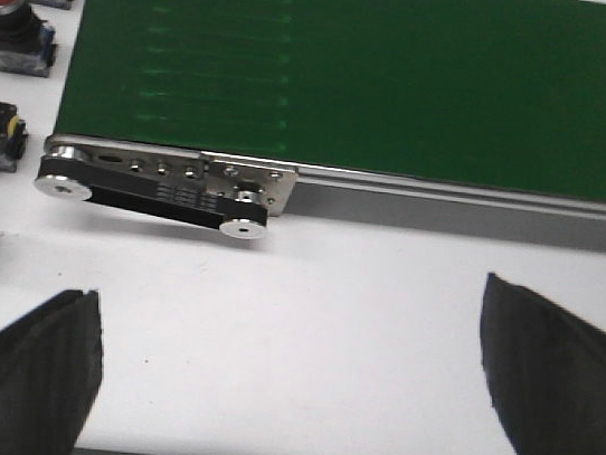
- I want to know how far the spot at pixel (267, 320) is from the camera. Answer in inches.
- 13.0in
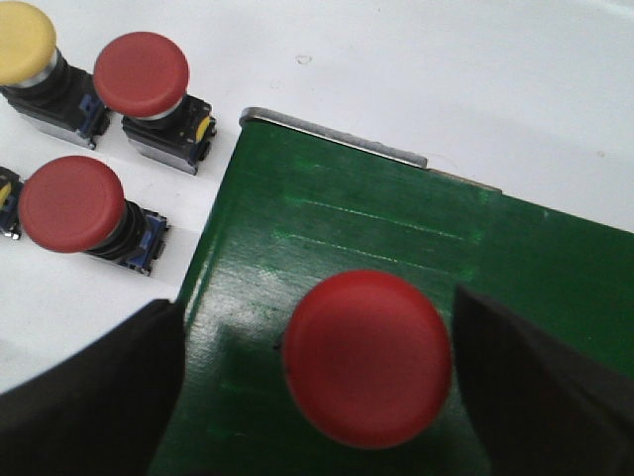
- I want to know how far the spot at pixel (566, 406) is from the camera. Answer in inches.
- 3.1in
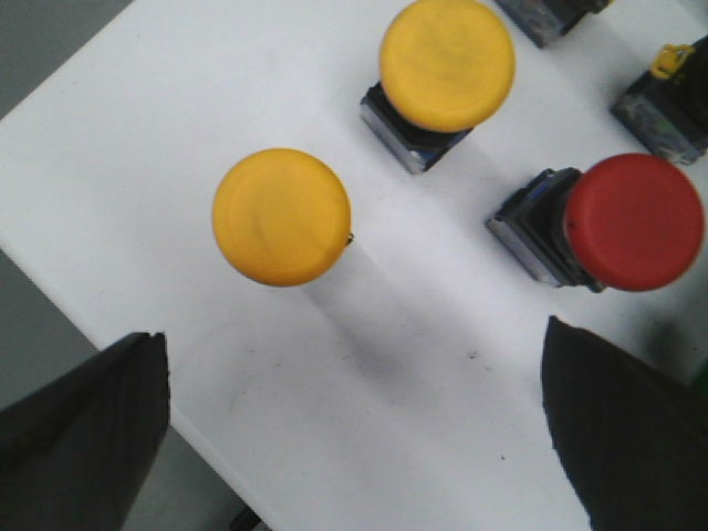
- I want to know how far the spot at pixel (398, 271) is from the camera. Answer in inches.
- 8.6in
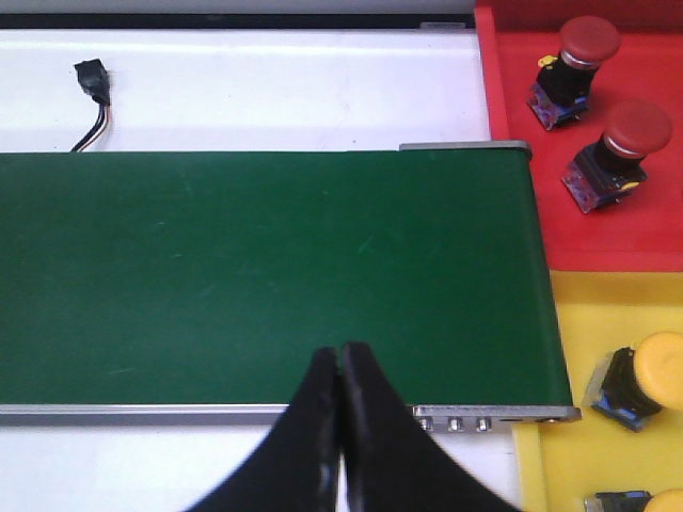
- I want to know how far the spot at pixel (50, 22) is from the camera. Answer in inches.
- 18.4in
